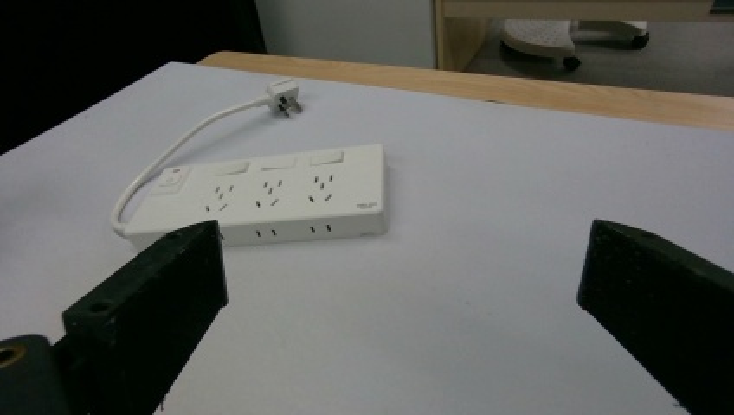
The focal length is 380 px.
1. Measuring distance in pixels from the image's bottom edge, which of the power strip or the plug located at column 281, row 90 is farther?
the plug
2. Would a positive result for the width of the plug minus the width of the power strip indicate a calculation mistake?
yes
